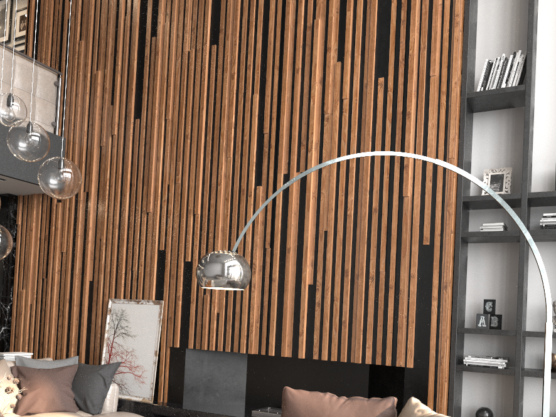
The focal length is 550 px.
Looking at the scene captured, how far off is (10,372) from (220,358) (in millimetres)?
1905

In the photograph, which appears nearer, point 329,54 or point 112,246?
point 329,54

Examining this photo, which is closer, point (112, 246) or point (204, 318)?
point (204, 318)

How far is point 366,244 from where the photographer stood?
4487mm

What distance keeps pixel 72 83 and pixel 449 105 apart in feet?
13.9

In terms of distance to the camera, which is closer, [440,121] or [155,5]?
[440,121]

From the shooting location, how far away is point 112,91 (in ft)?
20.5

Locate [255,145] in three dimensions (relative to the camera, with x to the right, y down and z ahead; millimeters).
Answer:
(-203, -564, 5185)

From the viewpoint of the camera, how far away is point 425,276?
13.8 ft

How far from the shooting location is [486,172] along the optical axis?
14.8 ft

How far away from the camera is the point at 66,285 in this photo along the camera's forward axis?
6.03 metres

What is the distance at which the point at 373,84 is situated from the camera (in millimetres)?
4730

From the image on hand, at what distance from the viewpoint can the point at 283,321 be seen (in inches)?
184

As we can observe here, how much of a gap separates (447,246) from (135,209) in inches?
126

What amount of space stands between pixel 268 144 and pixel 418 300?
1.97m

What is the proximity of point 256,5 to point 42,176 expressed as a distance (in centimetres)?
309

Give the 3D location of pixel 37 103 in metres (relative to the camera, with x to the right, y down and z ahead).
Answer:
(-2.60, -1.12, 6.25)

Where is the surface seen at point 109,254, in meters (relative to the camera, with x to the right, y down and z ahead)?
(-1.78, 0.49, 5.81)

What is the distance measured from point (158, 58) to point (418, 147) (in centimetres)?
294

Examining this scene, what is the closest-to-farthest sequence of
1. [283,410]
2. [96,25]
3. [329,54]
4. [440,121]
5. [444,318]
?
1. [283,410]
2. [444,318]
3. [440,121]
4. [329,54]
5. [96,25]

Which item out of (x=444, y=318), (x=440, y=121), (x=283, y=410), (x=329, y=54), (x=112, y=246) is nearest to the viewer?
(x=283, y=410)

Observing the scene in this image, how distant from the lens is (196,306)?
5175 mm

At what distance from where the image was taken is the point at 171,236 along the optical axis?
5474mm
